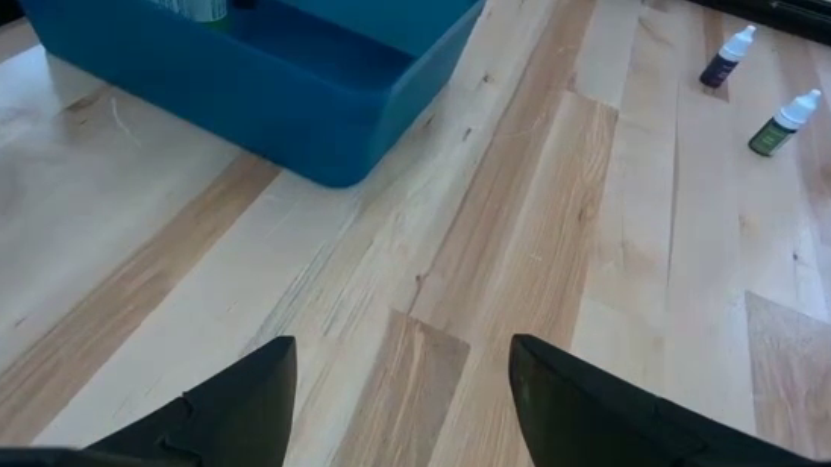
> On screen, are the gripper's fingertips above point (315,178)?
no
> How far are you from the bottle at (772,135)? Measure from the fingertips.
around 40.1 cm
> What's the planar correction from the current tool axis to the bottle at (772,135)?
right by 29.0 cm, up by 3.0 cm
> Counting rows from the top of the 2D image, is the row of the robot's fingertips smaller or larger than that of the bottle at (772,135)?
larger
